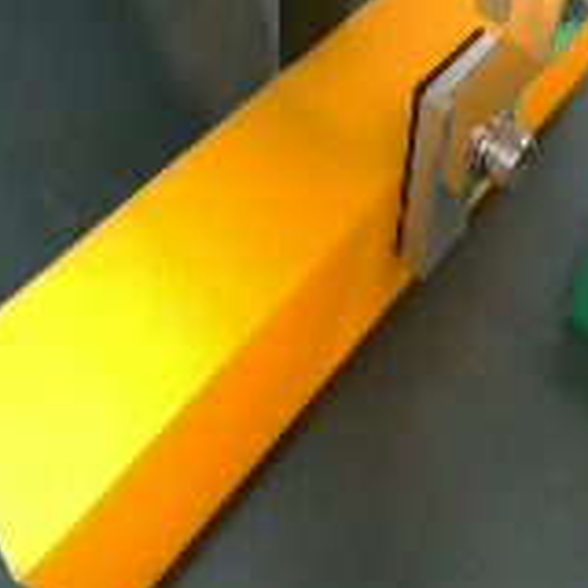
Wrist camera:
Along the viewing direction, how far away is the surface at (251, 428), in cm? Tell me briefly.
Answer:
The camera sees the surface at (251, 428) at a depth of 12.2 centimetres.
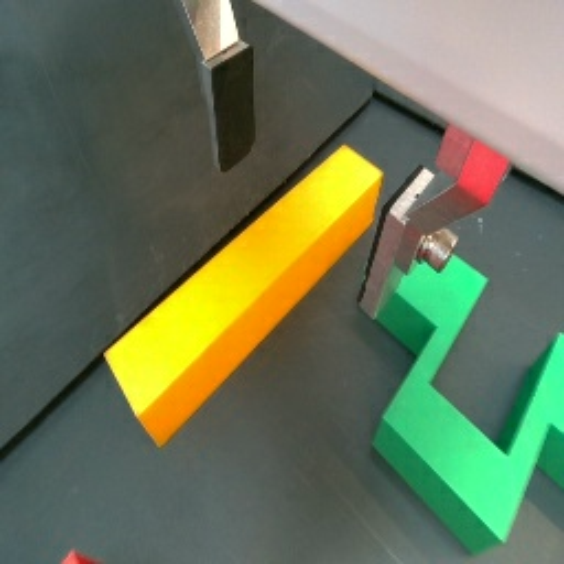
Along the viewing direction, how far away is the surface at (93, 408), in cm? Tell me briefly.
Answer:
The camera sees the surface at (93, 408) at a depth of 21.1 centimetres.
